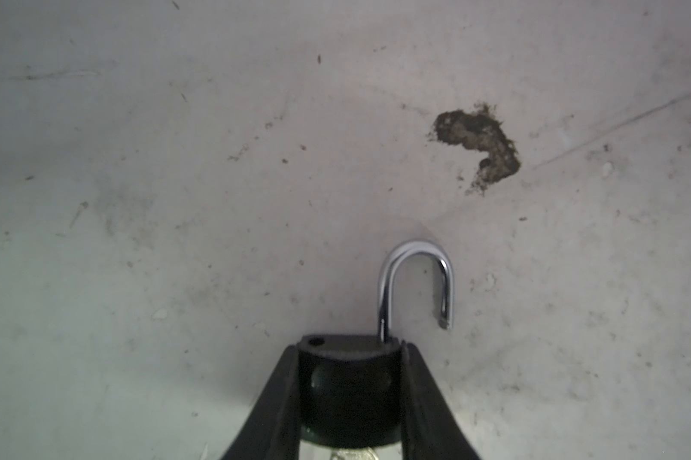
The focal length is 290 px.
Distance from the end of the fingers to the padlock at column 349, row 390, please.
10 mm.
